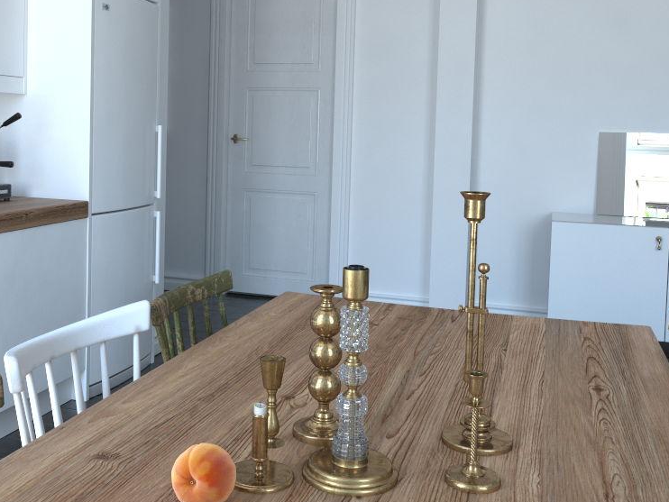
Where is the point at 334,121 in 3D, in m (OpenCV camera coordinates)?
(0.00, -0.87, 5.30)

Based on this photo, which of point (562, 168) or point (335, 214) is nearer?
point (562, 168)

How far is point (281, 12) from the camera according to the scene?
5.36 metres

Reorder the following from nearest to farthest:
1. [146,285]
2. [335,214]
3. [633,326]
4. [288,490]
[288,490] < [633,326] < [146,285] < [335,214]

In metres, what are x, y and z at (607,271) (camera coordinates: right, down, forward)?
(1.49, 0.11, 4.48)

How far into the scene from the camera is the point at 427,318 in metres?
2.19

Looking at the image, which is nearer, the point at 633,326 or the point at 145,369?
the point at 633,326

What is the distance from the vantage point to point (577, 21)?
4.85 metres

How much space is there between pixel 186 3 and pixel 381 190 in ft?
6.37

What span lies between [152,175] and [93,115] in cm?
61

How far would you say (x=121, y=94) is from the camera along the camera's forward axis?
11.4 ft

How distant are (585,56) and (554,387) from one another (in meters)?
3.70

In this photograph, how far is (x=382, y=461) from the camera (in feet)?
3.95

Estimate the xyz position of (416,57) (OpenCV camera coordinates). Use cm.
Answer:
(54, -126, 512)

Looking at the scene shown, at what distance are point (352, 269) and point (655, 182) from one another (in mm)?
4174

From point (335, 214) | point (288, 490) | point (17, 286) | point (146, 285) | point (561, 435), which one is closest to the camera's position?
point (288, 490)

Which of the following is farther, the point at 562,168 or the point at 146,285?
the point at 562,168

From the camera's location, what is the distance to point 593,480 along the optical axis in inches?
48.1

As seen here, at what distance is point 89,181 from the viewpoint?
3339mm

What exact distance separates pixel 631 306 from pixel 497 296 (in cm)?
93

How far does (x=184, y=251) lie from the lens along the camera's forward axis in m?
5.75

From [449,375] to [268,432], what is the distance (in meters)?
0.54

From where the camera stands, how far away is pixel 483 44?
5.01m
